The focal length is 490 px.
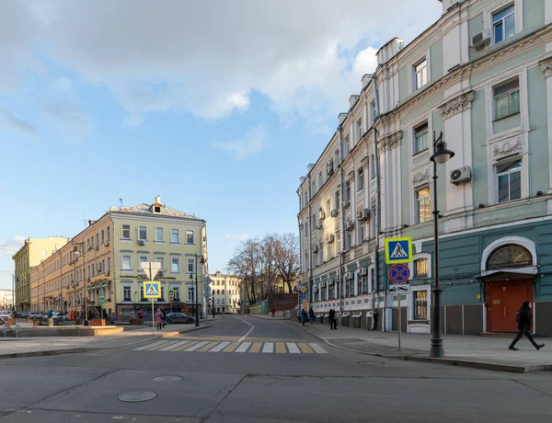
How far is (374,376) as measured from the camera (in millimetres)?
10141

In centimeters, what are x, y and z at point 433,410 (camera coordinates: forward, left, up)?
(689, -223, -282)

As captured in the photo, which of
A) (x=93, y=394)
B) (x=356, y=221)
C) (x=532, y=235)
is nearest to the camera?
(x=93, y=394)

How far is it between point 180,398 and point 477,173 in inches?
703

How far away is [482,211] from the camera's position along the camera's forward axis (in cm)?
2120

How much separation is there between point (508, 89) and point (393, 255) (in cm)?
1126

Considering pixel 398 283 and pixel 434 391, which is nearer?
pixel 434 391

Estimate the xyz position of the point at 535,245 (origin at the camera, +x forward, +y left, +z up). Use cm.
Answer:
(1900, -1014, -131)

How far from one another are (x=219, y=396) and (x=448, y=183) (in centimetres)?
1809

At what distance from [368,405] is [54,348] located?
1233 cm

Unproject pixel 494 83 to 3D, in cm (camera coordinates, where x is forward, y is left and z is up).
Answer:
(2103, -944, 554)

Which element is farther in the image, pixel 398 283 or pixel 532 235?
pixel 532 235

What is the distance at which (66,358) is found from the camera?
13898 mm

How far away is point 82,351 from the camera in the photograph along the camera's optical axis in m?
15.9

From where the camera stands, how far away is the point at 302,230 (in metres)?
55.0

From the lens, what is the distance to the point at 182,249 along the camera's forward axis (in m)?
59.8

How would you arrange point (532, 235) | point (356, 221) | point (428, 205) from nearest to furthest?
point (532, 235), point (428, 205), point (356, 221)

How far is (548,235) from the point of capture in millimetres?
18609

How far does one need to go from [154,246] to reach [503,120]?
44941 millimetres

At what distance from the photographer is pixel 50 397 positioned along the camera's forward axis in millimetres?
7727

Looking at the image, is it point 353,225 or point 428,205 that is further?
point 353,225

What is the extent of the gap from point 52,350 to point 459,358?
475 inches

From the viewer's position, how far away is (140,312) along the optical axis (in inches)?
1925
